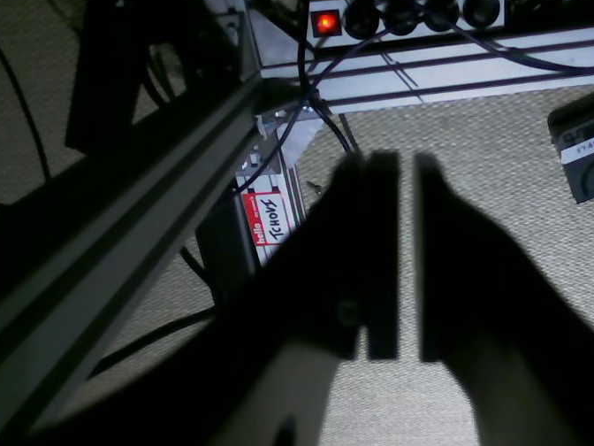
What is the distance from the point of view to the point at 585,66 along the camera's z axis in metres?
0.397

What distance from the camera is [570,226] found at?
2.071 feet

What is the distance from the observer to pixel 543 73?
0.407m

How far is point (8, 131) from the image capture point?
76.1cm

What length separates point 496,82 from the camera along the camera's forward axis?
41.8cm

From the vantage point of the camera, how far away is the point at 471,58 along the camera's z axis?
41.3 cm

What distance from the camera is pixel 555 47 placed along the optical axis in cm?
39.5

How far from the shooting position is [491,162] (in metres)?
0.606

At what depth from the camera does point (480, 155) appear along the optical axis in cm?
60.3

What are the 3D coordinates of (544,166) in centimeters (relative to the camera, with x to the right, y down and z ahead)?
(33.0, -7.5, 59.7)
